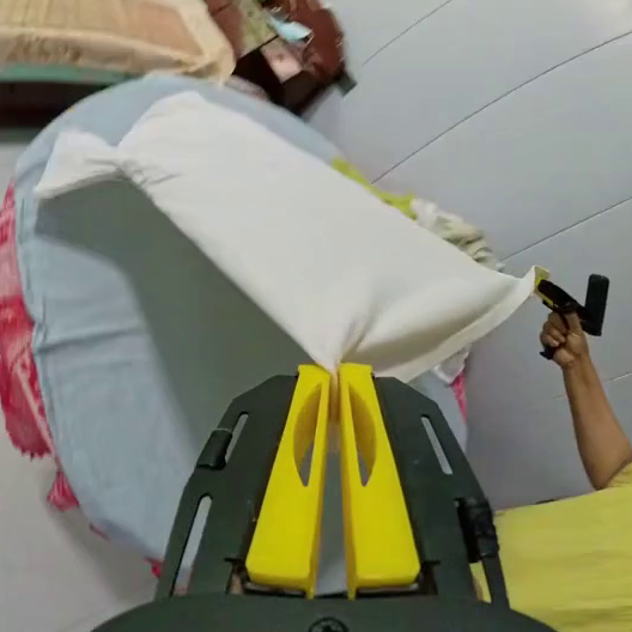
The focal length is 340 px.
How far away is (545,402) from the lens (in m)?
1.501

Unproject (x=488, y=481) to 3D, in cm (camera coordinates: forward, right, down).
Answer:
(179.4, 110.8, 102.0)

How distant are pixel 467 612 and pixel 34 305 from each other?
0.583m

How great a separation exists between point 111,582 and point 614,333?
2.461 meters

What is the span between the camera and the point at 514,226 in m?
1.446

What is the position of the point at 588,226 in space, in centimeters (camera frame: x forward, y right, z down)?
(121.2, 120.9, -45.6)

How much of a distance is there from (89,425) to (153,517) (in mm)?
168

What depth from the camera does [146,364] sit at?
0.511m

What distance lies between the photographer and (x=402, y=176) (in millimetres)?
1738

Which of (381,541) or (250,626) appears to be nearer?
(250,626)

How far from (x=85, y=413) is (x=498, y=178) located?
5.812ft

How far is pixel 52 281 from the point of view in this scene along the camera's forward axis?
0.442 meters

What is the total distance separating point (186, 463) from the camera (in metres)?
0.500

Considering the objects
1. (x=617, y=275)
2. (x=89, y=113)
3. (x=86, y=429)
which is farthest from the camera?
(x=617, y=275)

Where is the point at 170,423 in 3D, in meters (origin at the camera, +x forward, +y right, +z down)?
(0.508, -0.242, 0.169)

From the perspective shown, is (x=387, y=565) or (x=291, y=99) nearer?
(x=387, y=565)

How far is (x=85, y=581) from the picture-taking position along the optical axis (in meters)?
0.849

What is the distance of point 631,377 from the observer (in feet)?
3.872

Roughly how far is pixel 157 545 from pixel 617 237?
6.174 feet

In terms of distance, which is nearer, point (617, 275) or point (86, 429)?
point (86, 429)

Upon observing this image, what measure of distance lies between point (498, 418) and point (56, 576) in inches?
89.35

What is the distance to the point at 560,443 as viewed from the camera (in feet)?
4.837

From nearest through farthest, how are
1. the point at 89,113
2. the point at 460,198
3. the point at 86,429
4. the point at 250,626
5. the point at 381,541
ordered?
the point at 250,626
the point at 381,541
the point at 86,429
the point at 89,113
the point at 460,198
